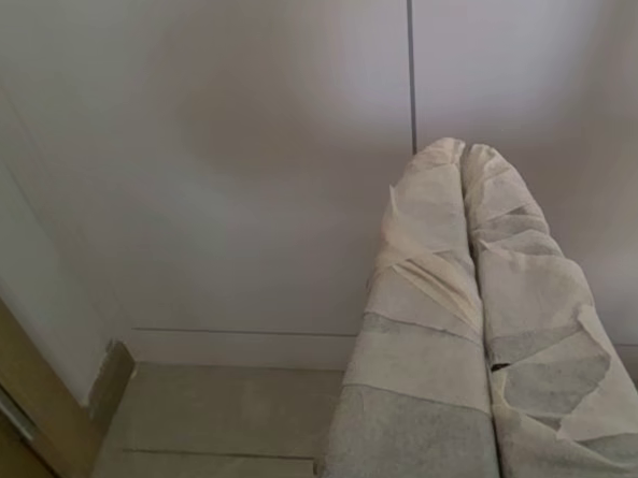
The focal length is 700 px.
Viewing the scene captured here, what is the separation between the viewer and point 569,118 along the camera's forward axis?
72.2 centimetres

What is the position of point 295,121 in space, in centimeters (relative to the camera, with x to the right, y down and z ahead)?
(-2.4, -13.1, 78.3)

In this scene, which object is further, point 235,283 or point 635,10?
point 235,283

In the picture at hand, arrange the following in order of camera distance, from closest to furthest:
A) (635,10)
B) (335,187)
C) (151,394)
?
(635,10) < (335,187) < (151,394)

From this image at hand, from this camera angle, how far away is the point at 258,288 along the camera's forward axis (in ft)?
3.395

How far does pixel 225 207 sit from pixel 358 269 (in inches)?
7.67

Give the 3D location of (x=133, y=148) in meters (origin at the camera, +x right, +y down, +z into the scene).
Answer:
(-0.215, -0.108, 0.851)

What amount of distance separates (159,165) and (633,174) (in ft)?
1.835

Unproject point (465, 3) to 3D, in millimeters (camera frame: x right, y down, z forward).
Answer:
(139, -223, 640)

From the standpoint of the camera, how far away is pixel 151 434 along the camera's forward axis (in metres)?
1.160

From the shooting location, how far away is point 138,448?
1147 mm

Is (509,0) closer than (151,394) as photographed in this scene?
Yes

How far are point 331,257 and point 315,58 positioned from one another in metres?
0.320

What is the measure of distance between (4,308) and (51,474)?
0.284m

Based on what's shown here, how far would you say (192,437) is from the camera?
1.141m

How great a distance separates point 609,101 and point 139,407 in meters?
0.883

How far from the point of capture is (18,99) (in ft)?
2.671

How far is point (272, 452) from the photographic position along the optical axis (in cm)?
109.4

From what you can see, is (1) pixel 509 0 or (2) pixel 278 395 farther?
(2) pixel 278 395

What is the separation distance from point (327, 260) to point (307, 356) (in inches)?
10.10

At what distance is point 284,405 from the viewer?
1.145 metres

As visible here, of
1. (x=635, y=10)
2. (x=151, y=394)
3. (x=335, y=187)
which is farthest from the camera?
(x=151, y=394)

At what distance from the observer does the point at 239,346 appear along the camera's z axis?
116.4 centimetres
